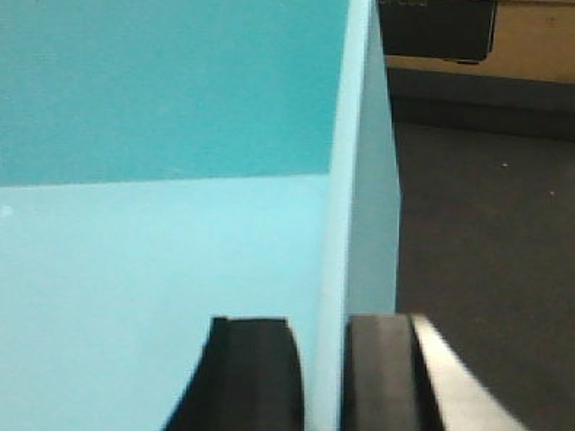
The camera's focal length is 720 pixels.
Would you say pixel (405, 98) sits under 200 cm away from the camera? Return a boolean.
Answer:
true
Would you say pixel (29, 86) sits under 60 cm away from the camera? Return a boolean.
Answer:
true
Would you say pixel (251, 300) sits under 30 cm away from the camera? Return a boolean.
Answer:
true
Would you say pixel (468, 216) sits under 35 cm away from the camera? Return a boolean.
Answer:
false
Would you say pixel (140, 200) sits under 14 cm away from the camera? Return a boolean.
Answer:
false
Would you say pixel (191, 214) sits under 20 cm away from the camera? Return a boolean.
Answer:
false
